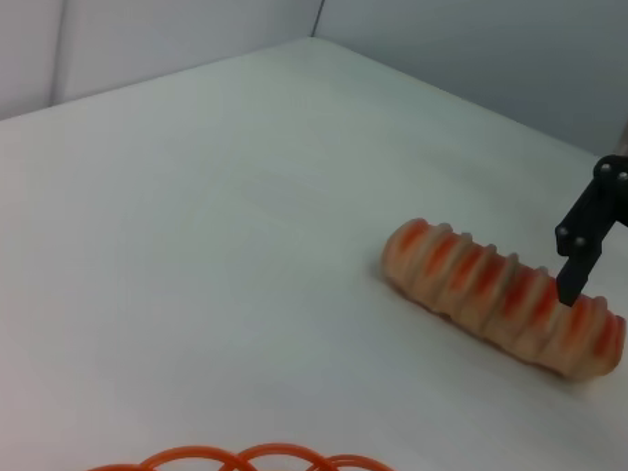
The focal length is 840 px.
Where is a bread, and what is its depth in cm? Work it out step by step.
Location: (495, 295)
Edge pixels: (386, 243), (619, 357)
Apparent size = sqrt((619 - 386)^2 + (357 - 243)^2) = 259 px
Physical size ≈ 13.9 cm
Depth = focal length * physical size / apparent size = 840 * 13.9 / 259 = 45.1 cm
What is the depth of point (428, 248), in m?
0.466
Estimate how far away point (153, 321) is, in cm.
39.8
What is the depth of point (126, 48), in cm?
61.1
